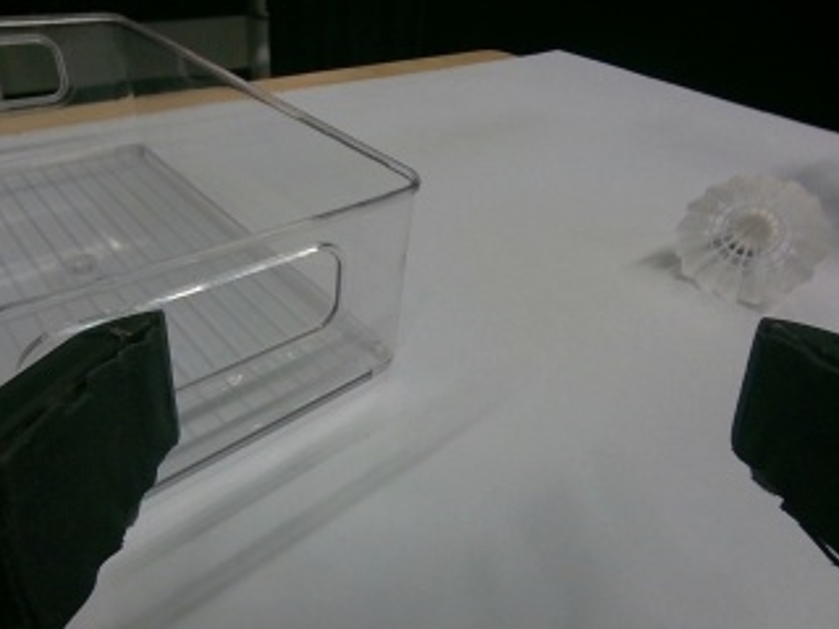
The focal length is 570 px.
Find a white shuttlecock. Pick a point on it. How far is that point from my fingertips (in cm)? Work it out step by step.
Where the fingertips would meet: at (449, 352), depth ≈ 11.4 cm
White shuttlecock: at (753, 226), depth ≈ 28.0 cm
Ahead = object depth − fingertip depth = 28.0 − 11.4 = 16.6 cm
Right of the fingertips ≈ 16.5 cm
Down from the fingertips ≈ -5.1 cm
Distance = √(ahead² + right² + down²) = √(16.6² + 16.5² + (-5.1)²) = 24.0 cm
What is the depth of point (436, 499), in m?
0.179
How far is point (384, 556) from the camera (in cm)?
16.2
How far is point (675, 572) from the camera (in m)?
0.169
